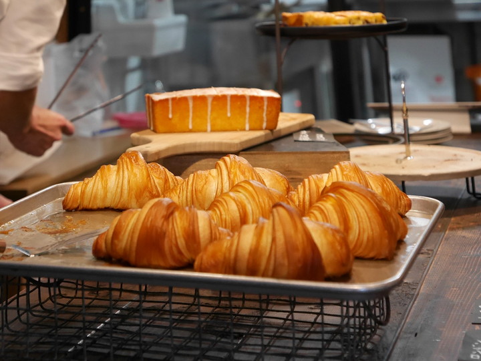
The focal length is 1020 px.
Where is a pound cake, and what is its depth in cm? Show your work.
Location: (212, 110)
Endpoints: (147, 111), (279, 107)
Size in pixels = sqrt((279 - 147)^2 + (111 - 107)^2) = 132 px
Physical size: about 19.9 cm
Depth = focal length * physical size / size in pixels = 1020 * 19.9 / 132 = 153.8 cm
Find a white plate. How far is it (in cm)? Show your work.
Location: (399, 126)
Endpoints: (354, 125), (450, 126)
Size in pixels = sqrt((450 - 354)^2 + (126 - 125)^2) = 96 px
Physical size: about 16.8 cm
Depth = focal length * physical size / size in pixels = 1020 * 16.8 / 96 = 178.5 cm
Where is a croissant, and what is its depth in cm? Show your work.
Location: (157, 235)
Endpoints: (93, 243), (228, 231)
Size in pixels = sqrt((228 - 93)^2 + (243 - 231)^2) = 136 px
Physical size: about 13.0 cm
Depth = focal length * physical size / size in pixels = 1020 * 13.0 / 136 = 97.5 cm
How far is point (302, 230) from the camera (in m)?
0.943
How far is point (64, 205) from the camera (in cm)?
113.6
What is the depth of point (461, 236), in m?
1.263
